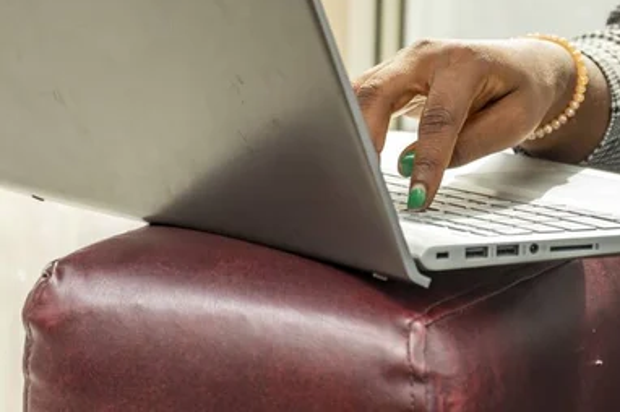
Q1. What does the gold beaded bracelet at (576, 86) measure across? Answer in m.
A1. 0.06 m

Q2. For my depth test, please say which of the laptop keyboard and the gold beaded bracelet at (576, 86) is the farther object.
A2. the gold beaded bracelet

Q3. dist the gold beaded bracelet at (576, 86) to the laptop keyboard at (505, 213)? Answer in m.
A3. 0.26 m

